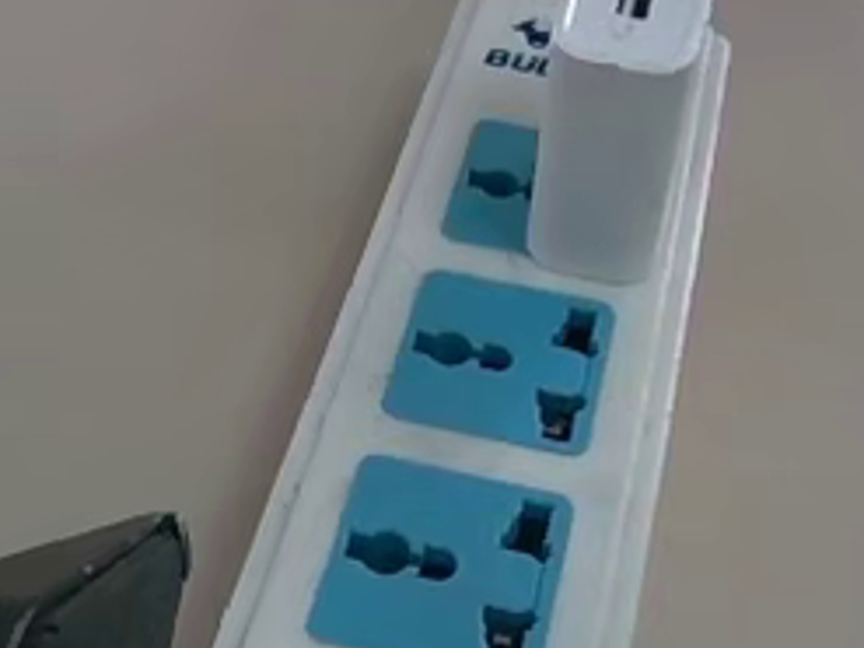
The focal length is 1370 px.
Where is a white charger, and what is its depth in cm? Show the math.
Pixel: (634, 36)
Edges: (546, 87), (690, 115)
Size in the image = √((690 - 546)² + (115 - 87)²) = 147 px
Real size ≈ 2.3 cm
Distance from the camera = focal length · real size / size in the image = 1370 · 2.3 / 147 = 21.4 cm
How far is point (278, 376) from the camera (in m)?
0.264
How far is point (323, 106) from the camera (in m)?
0.305
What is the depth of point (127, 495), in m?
0.245
